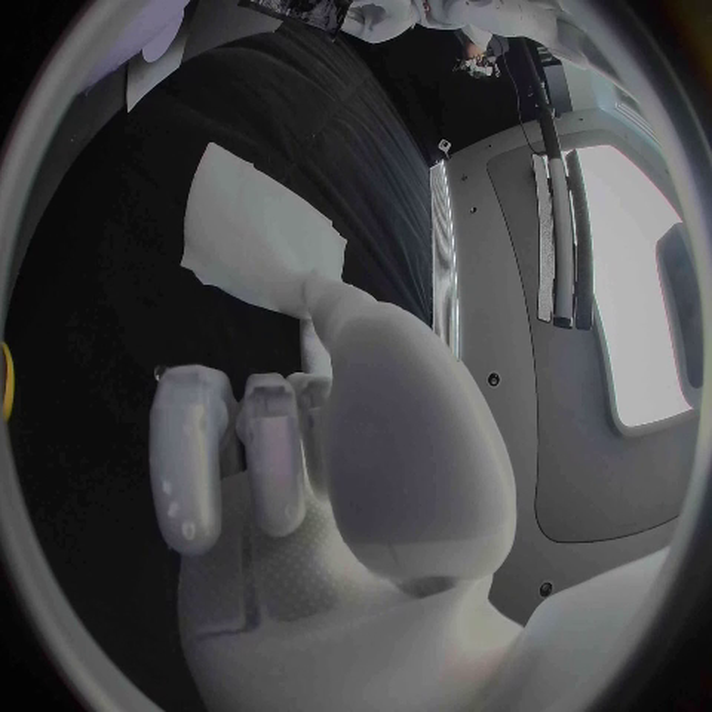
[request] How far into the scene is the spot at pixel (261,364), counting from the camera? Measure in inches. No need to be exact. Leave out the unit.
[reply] 22
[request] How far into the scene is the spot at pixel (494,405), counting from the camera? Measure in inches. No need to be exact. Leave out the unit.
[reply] 41
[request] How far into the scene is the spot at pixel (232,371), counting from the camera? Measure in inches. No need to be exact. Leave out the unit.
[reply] 19
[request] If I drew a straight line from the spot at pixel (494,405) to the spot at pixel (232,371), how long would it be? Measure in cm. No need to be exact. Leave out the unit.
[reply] 136
